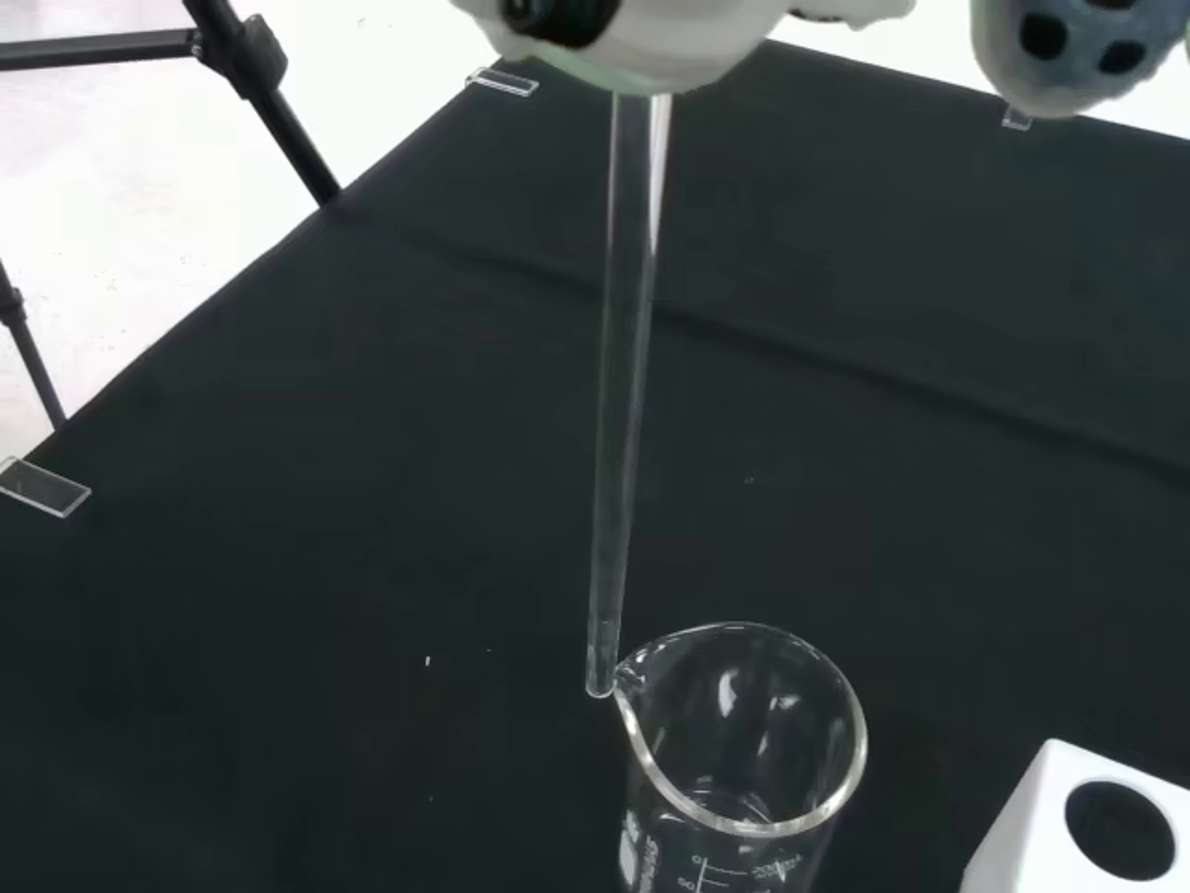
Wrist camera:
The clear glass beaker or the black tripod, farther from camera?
the black tripod

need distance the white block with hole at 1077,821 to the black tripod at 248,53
about 53.8 cm

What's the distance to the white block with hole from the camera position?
about 31.8 cm

